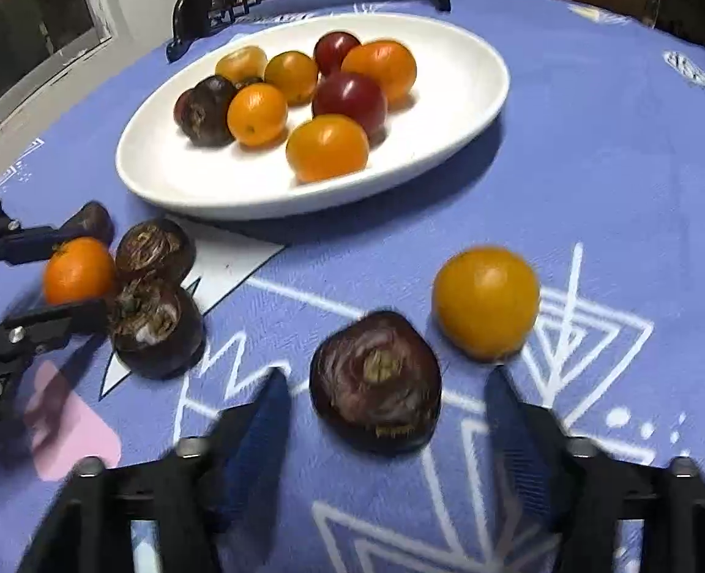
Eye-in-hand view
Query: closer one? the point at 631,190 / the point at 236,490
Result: the point at 236,490
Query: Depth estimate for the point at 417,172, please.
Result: 15.1cm
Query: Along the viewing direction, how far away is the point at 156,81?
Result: 37.1cm
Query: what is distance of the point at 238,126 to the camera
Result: 19.3cm
